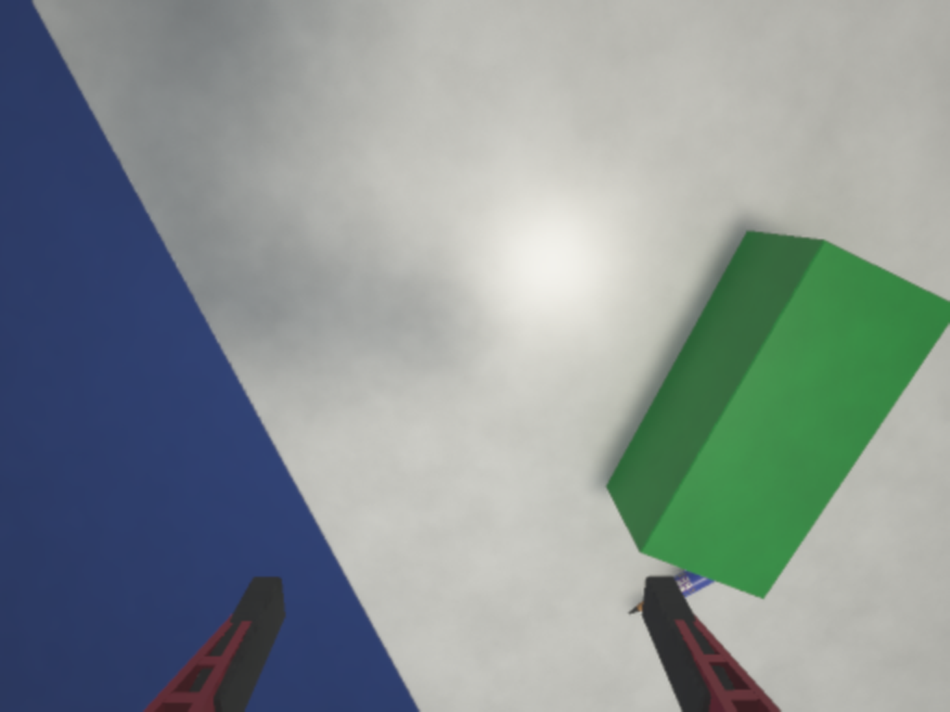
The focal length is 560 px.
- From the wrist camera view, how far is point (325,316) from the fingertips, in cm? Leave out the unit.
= 24.0
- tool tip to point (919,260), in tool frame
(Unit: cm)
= right: 28.8, up: 6.6 and forward: 22.6
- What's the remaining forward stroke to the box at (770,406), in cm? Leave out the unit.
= 14.7
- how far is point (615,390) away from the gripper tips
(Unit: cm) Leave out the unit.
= 24.5
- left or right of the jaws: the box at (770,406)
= right
